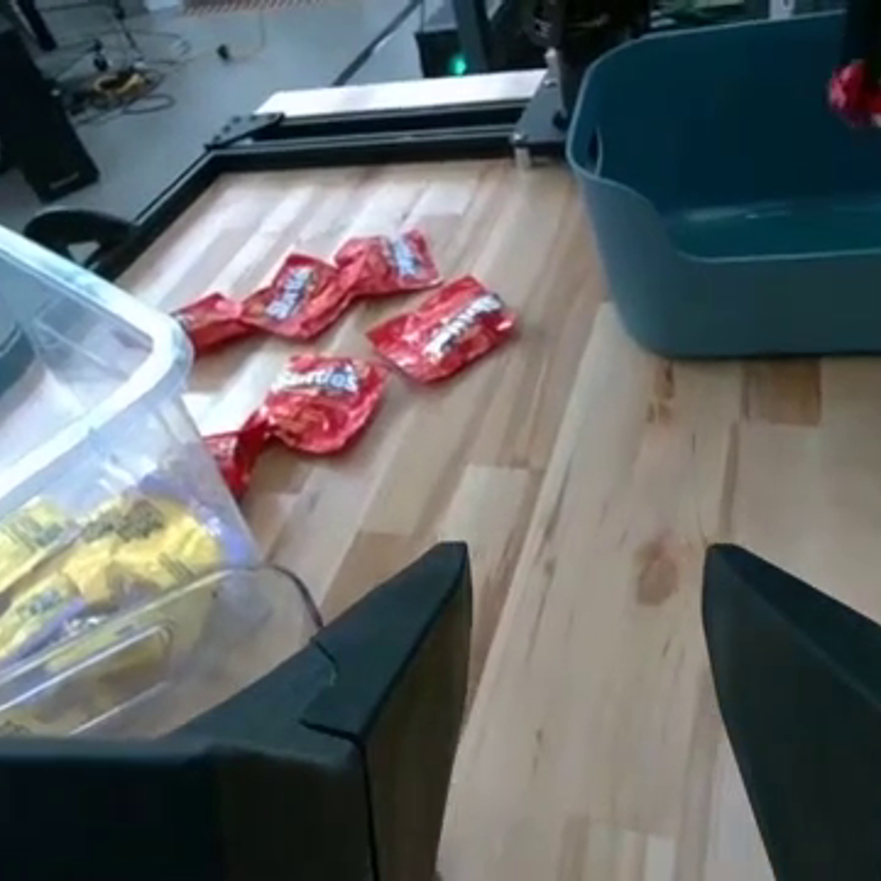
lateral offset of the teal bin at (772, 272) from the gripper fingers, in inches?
right by 4.2 inches
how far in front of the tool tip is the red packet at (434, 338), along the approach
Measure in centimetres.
38.6 centimetres
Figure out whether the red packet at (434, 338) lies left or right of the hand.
left
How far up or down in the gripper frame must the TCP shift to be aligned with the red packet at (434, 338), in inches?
down by 1.9 inches
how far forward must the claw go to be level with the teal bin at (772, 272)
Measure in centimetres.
29.0 centimetres
